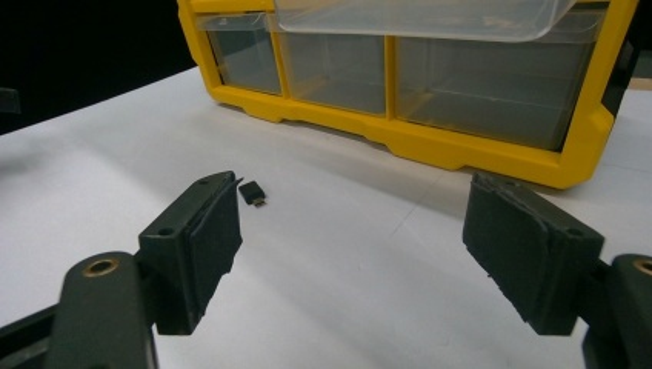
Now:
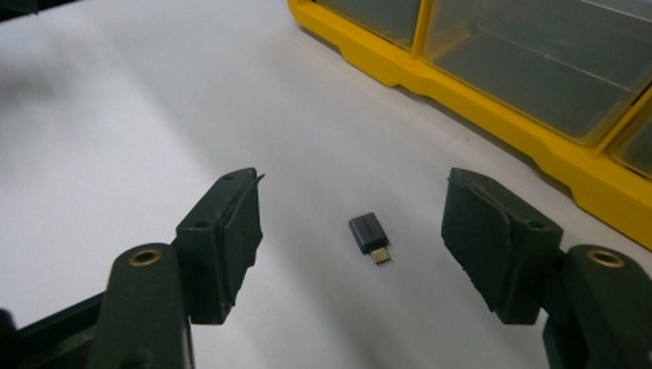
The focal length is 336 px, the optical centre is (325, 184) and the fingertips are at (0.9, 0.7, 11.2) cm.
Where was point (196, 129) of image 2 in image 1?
[140, 170]
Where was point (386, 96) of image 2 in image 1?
[276, 128]
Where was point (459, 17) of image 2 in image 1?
[313, 73]
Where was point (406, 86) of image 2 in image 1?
[286, 117]
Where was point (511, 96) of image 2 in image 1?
[341, 101]
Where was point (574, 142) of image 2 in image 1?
[376, 116]
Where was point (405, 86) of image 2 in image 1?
[285, 118]
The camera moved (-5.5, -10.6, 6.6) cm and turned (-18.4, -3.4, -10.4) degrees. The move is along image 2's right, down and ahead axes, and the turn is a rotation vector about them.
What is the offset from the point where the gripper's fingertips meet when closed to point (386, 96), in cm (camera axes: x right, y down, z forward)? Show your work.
Same point in image 1: (276, 128)
Lens distortion: small
With the camera's turn undone = (276, 128) rotated by (18.4, 3.4, 10.4) degrees = (314, 0)
Disparity in y = 0 - 96 = -96 px
Pixels from centre = 0 - 184 = -184 px
Depth = (focal length * move down - pixels from centre * move ahead) / disparity = (336 * (-10.6) - (-184) * 6.6) / (-96) = (-3561.6 - (-1214.4)) / (-96) = -2347.2 / (-96) = 24.4 cm
Right of the camera = (x - centre x) * depth / focal length = (386 - 325) * 24.4 / 336 = 4.4 cm
Down from the camera = (y - centre y) * depth / focal length = (96 - 184) * 24.4 / 336 = -6.4 cm
Offset = (right, down, depth) - fingertips = (4.4, -6.4, 24.4) - (0.9, 0.7, 11.2) = (3.5, -7.1, 13.2) cm
Would closing now pinch that exact spot? no
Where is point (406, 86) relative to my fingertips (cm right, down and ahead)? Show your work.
Same point in image 1: (286, 117)
Lens distortion: small
With the camera's turn undone = (286, 117) rotated by (18.4, 3.4, 10.4) degrees = (327, -11)
Disparity in y = -11 - 86 = -97 px
Pixels from centre = -11 - 184 = -195 px
Depth = (focal length * move down - pixels from centre * move ahead) / disparity = (336 * (-10.6) - (-195) * 6.6) / (-97) = (-3561.6 - (-1287)) / (-97) = -2274.6 / (-97) = 23.4 cm
Right of the camera = (x - centre x) * depth / focal length = (406 - 325) * 23.4 / 336 = 5.6 cm
Down from the camera = (y - centre y) * depth / focal length = (86 - 184) * 23.4 / 336 = -6.8 cm
Offset = (right, down, depth) - fingertips = (5.6, -6.8, 23.4) - (0.9, 0.7, 11.2) = (4.7, -7.5, 12.2) cm
Would closing now pinch that exact spot? no
